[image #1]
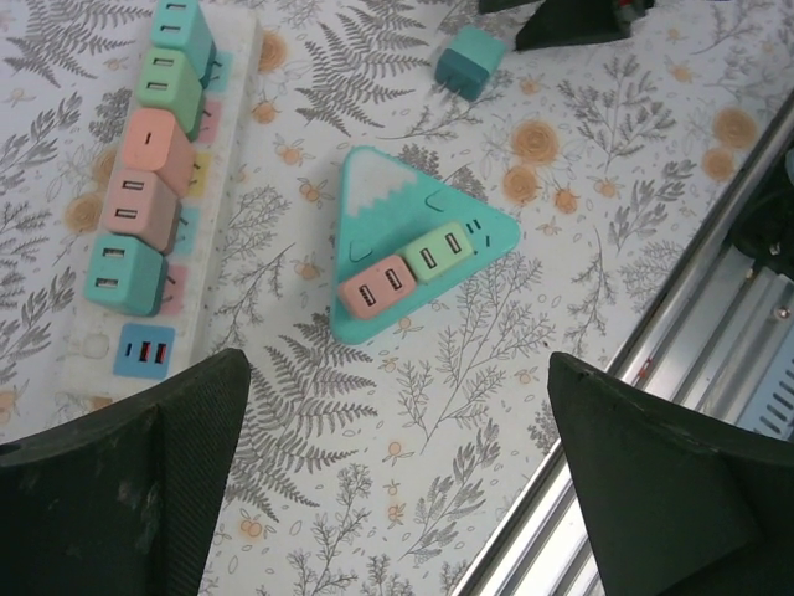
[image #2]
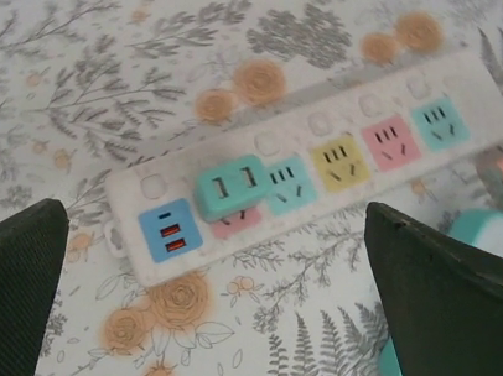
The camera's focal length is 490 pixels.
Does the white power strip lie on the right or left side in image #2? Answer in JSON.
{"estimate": "right"}
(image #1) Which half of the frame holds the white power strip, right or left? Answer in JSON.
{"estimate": "left"}
